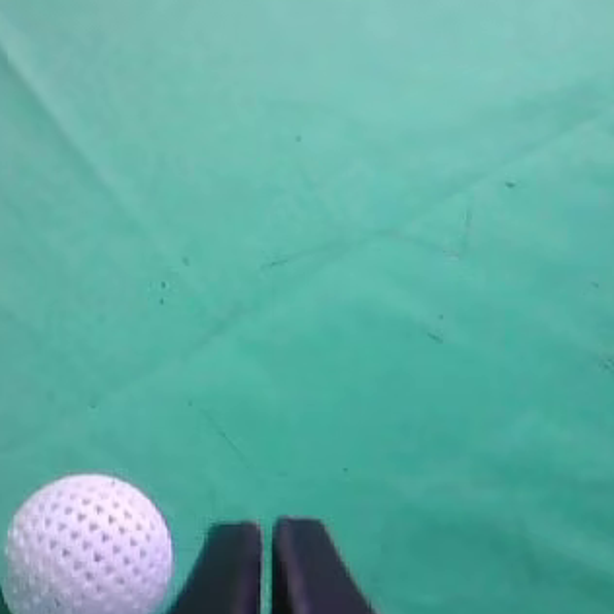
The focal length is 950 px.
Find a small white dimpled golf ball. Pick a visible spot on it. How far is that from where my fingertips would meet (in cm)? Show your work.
Where the fingertips would meet: pixel (274, 593), depth: about 12.0 cm
Small white dimpled golf ball: pixel (90, 554), depth: about 21.2 cm
Forward = object depth - fingertip depth = 21.2 - 12.0 = 9.2 cm
Right of the fingertips: about -3.9 cm
Down from the fingertips: about 1.5 cm
Straight-line distance = sqrt(forward^2 + right^2 + down^2) = sqrt(9.2^2 + (-3.9)^2 + 1.5^2) = 10.1 cm
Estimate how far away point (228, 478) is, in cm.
27.3
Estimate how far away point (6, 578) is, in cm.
21.9
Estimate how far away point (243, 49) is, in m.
0.357
